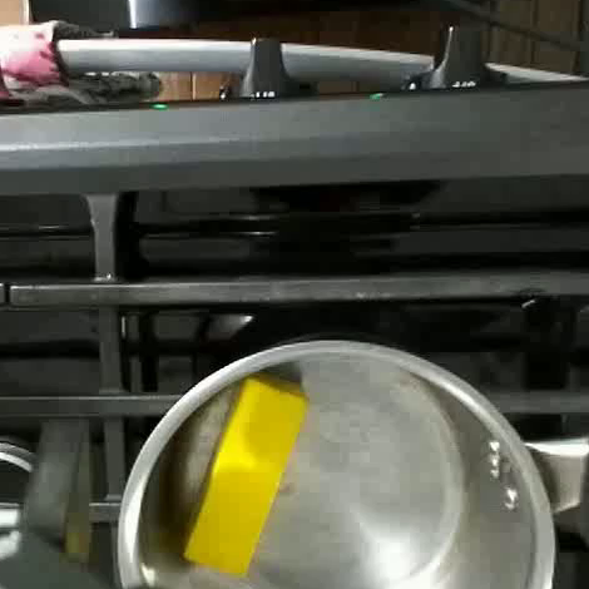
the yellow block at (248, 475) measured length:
9 cm.
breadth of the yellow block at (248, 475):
3 cm.
